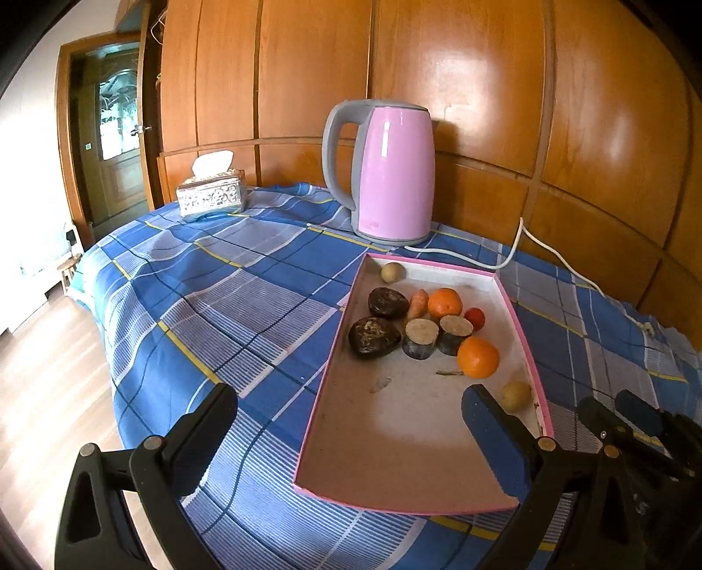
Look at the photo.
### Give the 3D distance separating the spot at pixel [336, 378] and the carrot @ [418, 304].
4.9 in.

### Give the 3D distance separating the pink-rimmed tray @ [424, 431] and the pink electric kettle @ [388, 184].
13.5 in.

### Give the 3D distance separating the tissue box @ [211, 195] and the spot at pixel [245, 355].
19.0 in.

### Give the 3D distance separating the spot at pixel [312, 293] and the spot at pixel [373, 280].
3.2 in.

